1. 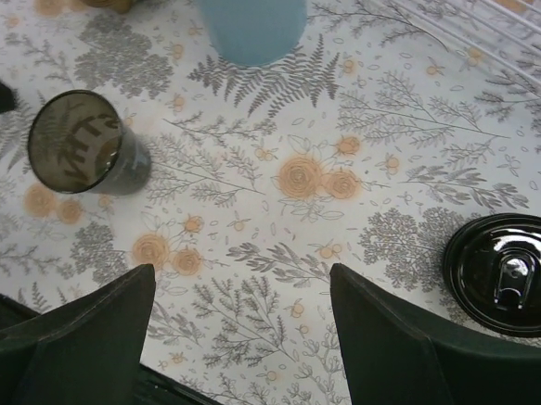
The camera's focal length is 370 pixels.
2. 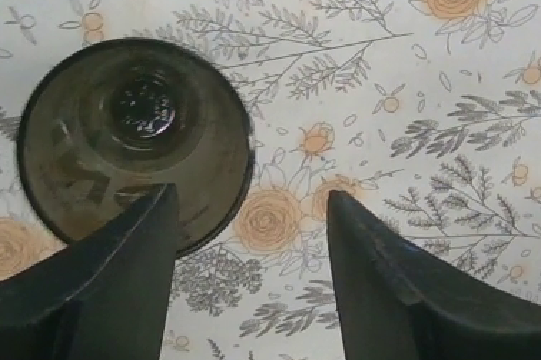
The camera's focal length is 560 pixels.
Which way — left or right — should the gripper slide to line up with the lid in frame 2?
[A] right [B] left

B

